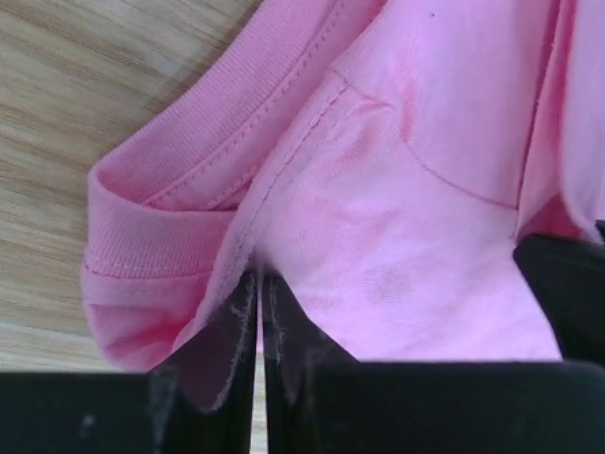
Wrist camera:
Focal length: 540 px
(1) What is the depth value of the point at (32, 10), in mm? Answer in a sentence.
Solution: The point at (32, 10) has a depth from the camera of 100 millimeters.
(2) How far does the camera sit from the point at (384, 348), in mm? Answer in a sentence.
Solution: Seen from the camera, the point at (384, 348) lies at a depth of 187 millimeters.
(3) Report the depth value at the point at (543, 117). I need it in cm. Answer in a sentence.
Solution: The point at (543, 117) lies at roughly 16.5 centimeters from the camera.
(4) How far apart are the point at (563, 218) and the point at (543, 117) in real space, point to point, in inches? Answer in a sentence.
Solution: The point at (543, 117) lies at a distance from the point at (563, 218) of about 1.4 inches.
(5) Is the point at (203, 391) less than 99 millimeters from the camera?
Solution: yes
